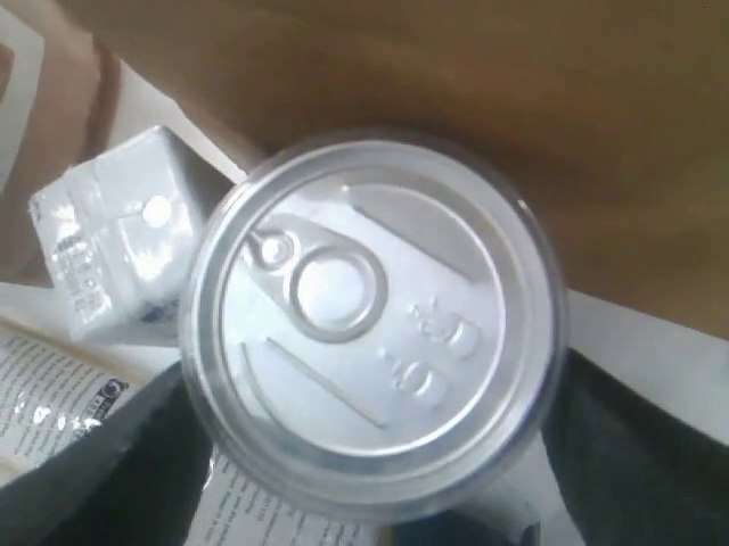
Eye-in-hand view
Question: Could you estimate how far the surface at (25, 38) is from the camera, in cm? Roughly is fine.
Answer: 22cm.

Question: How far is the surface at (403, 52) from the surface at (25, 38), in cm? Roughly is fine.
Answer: 19cm.

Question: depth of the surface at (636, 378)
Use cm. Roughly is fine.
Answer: 21cm.

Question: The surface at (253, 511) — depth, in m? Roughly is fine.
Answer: 0.19m.

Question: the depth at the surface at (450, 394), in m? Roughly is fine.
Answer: 0.10m.

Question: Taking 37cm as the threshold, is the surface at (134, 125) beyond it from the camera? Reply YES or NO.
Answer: NO.

